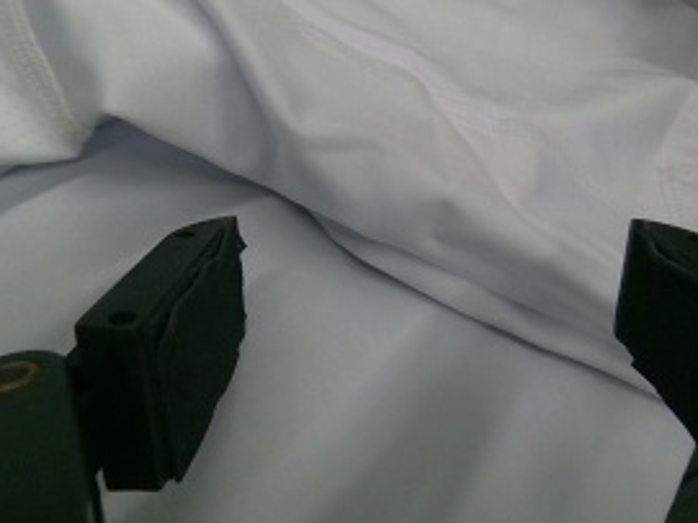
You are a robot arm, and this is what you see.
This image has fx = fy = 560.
1. What's the depth of the spot at <114, 246> in this frame?
A) 0.067m
B) 0.106m
B
2. Distance from camera: which is greater, the spot at <199, 269> or the spot at <282, 240>?
A) the spot at <282, 240>
B) the spot at <199, 269>
A
3. If you measured from the camera, would the spot at <106, 202> or the spot at <694, 60> be closer?
A) the spot at <694, 60>
B) the spot at <106, 202>
B
4. Is the distance from the camera to the spot at <562, 333> smaller than the distance from the camera to the spot at <627, 215>?
A) No
B) Yes
B
5. distance the spot at <106, 202> and the spot at <114, 246>
0.010m
6. What is the true 3D distance from the spot at <282, 240> to the spot at <627, 215>?
A) 0.103m
B) 0.048m
C) 0.010m
D) 0.022m
A
7. The spot at <562, 333> is how far from the spot at <694, 60>?
A) 0.077m
B) 0.113m
C) 0.165m
C
